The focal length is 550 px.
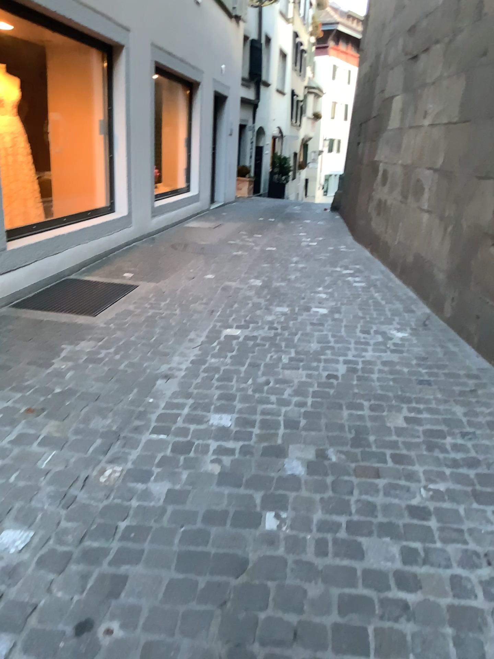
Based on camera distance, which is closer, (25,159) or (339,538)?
(339,538)

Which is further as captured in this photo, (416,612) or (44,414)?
(44,414)

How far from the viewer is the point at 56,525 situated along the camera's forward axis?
177 cm

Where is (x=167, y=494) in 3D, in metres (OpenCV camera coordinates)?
(-0.28, 0.61, 1.94)

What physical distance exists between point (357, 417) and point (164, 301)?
2.04 meters

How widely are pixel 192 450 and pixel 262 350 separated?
1.11 m

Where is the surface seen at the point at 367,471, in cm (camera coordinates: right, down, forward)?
(46, 56, 207)

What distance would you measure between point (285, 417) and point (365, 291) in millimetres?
2291

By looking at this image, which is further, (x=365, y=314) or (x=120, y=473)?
(x=365, y=314)

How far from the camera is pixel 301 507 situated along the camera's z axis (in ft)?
6.12

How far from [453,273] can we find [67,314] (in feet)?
8.88

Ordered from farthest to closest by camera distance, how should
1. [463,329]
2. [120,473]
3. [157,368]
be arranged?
[463,329] > [157,368] > [120,473]

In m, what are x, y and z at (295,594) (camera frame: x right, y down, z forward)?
(0.14, 0.75, 1.51)

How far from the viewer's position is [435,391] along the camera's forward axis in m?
2.74

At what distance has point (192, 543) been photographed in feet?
5.59

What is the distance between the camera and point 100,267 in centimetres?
496

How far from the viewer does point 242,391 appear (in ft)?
8.90

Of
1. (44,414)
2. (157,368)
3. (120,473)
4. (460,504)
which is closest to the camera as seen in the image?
(460,504)

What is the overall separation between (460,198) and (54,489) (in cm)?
333

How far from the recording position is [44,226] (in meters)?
4.30

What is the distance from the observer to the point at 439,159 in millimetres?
4352

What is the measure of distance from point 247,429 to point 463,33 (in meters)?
3.49

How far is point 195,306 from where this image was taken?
398 cm
